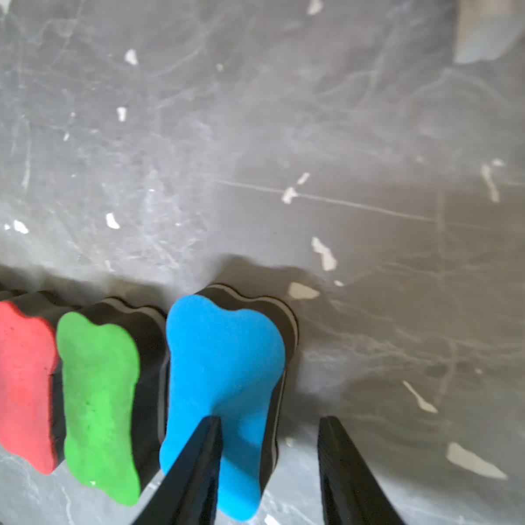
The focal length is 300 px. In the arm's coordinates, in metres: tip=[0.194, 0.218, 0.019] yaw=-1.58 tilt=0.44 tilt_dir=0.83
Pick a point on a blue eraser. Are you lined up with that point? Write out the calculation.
Blue eraser: pixel (222, 354)
Going straight down, the gripper lands at: (266, 432)
Gap right in the picture: about -0.013 m
Gap up in the picture: about 0.026 m
Picture right, in the arm's axes = (cos(yaw), sin(yaw)) = (cos(-1.58), sin(-1.58)) = (-0.009, -1.000)
Picture up, in the arm's axes = (-sin(yaw), cos(yaw)) = (1.000, -0.009)
Move = gap right * picture right + gap up * picture up = -0.013 * (-0.009, -1.000) + 0.026 * (1.000, -0.009) = (0.026, 0.013) m
Goal = tip + move = (0.194, 0.218) + (0.026, 0.013) = (0.220, 0.231) m
Distance to move = sqrt(0.026^2 + 0.013^2) = 0.029 m
Lined up (within 0.02 m)? 0.029 >= 0.02, so no
